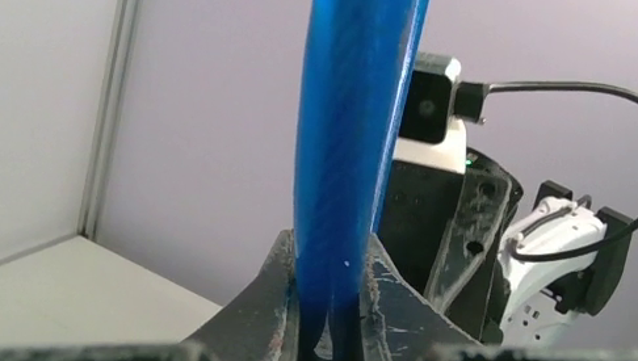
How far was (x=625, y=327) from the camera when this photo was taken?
2.745ft

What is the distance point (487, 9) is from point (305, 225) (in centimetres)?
80.9

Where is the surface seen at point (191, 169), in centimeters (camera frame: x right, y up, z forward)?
(-23.4, 1.9, 104.4)

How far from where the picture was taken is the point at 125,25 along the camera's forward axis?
1.019m

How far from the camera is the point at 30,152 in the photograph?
94.3 cm

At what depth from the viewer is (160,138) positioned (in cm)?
105.4

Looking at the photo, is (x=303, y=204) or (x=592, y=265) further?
(x=592, y=265)

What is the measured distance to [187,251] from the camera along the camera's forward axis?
3.535ft

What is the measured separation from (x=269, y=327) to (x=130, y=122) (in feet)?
3.447

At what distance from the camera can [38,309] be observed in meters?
0.861

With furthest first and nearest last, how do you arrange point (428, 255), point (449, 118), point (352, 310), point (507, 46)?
point (507, 46)
point (449, 118)
point (428, 255)
point (352, 310)

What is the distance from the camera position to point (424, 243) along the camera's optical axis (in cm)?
26.1

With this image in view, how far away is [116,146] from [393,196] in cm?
92.8

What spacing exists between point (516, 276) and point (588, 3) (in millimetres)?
513

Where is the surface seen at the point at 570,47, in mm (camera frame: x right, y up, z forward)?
(360, 190, 789)

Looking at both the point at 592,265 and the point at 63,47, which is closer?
the point at 592,265

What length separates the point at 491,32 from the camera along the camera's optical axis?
82.0cm

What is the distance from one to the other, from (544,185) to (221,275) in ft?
2.168

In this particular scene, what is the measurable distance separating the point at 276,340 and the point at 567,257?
0.455 metres

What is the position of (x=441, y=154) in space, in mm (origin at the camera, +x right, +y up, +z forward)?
(61, 13, 277)

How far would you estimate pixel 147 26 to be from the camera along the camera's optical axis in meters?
1.021

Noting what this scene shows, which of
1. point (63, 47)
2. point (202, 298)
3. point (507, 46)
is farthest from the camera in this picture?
point (202, 298)

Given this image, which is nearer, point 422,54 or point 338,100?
point 338,100
